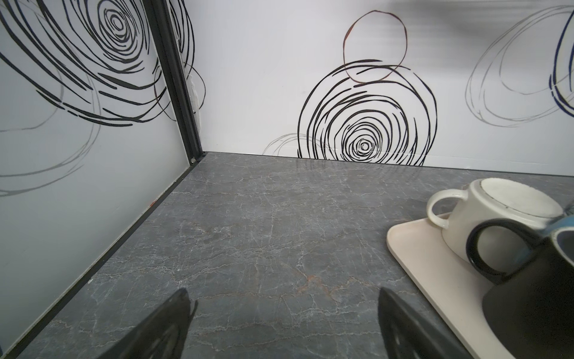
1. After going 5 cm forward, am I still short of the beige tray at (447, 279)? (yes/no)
yes
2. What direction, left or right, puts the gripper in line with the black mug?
right
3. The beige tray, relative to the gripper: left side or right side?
right
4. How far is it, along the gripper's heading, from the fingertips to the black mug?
4.2 cm
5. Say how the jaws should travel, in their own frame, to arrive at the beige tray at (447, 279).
right: 19.3 cm / down: 11.3 cm / forward: 9.9 cm
